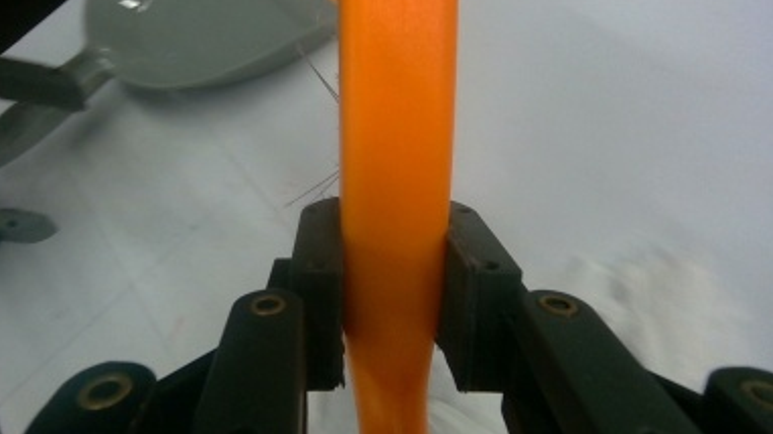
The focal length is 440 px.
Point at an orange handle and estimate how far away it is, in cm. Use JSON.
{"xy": [398, 1], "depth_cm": 7.8}
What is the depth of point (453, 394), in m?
0.190
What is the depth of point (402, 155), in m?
0.084
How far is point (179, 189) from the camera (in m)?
0.267
